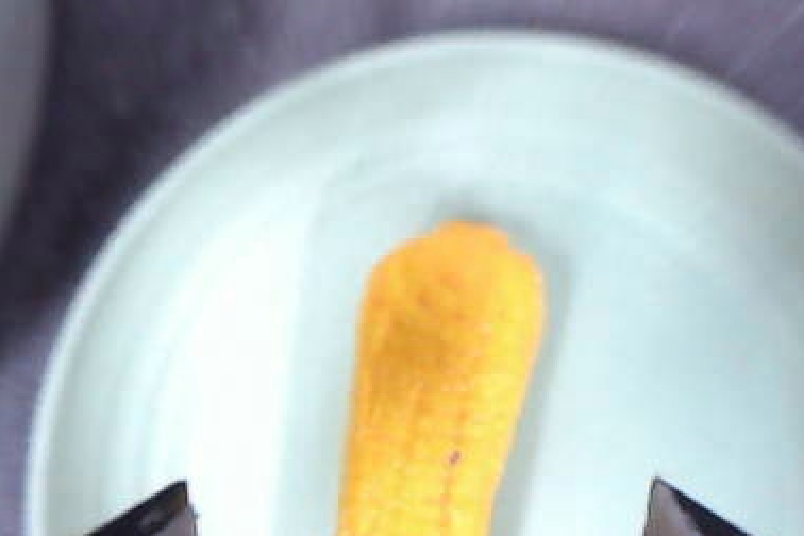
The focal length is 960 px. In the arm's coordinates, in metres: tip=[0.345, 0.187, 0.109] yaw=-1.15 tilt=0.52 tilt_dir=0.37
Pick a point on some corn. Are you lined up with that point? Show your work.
Corn: pixel (428, 494)
Where the gripper would land: (412, 493)
Offset right in the image ≈ 0.003 m
Offset up in the image ≈ 0.000 m
Image right, in the arm's axes = (cos(yaw), sin(yaw)) = (cos(-1.15), sin(-1.15)) = (0.408, -0.913)
Image up, in the arm's axes = (-sin(yaw), cos(yaw)) = (0.913, 0.408)
Move = offset right × image right + offset up × image up = 0.003 × (0.408, -0.913) + 0.000 × (0.913, 0.408) = (0.001, -0.003) m
Goal = tip + move = (0.345, 0.187) + (0.001, -0.003) = (0.346, 0.184) m
Distance to move = √(0.001² + (-0.003)²) = 0.003 m
Lined up (within 0.02 m)? 0.003 < 0.02, so yes
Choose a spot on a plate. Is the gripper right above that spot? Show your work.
Plate: pixel (747, 283)
Where the gripper would land: (412, 493)
Offset right in the image ≈ 0.080 m
Offset up in the image ≈ 0.050 m
Image right, in the arm's axes = (cos(yaw), sin(yaw)) = (cos(-1.15), sin(-1.15)) = (0.408, -0.913)
Image up, in the arm's axes = (-sin(yaw), cos(yaw)) = (0.913, 0.408)
Move = offset right × image right + offset up × image up = 0.080 × (0.408, -0.913) + 0.050 × (0.913, 0.408) = (0.078, -0.053) m
Goal = tip + move = (0.345, 0.187) + (0.078, -0.053) = (0.423, 0.134) m
Distance to move = √(0.078² + (-0.053)²) = 0.094 m
Lined up (within 0.02 m)? 0.094 ≥ 0.02, so no
